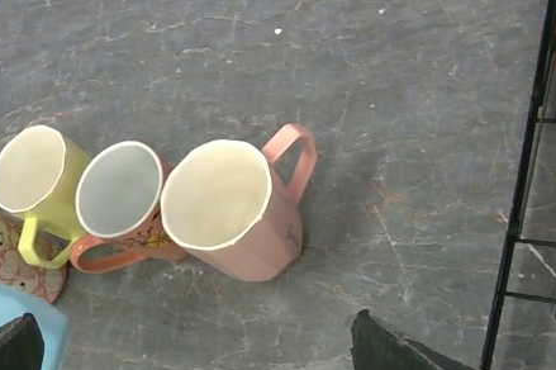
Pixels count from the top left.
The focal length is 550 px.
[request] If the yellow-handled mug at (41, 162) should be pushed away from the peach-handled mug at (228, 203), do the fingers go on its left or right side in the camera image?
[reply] right
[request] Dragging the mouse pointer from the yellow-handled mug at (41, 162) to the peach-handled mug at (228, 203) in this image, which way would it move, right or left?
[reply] right
